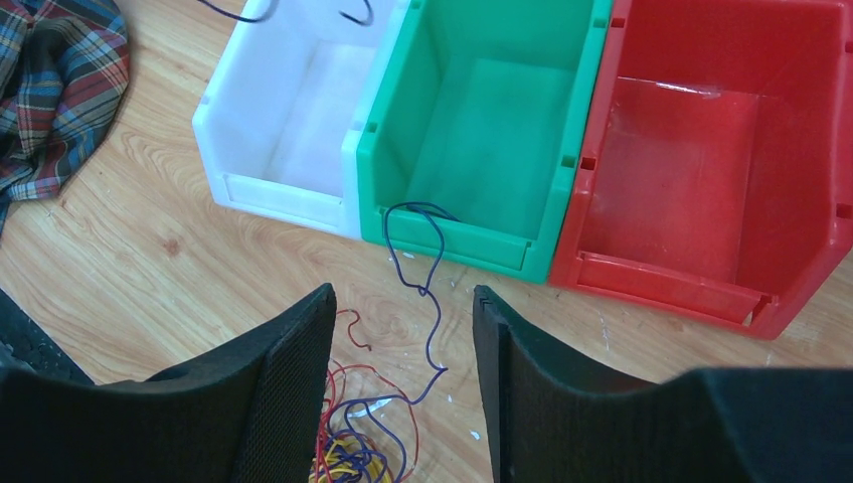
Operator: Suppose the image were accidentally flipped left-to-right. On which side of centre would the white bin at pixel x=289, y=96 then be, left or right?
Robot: right
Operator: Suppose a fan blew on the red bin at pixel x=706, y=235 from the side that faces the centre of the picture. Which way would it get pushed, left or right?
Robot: right
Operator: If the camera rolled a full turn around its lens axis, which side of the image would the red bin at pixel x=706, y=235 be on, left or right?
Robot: right
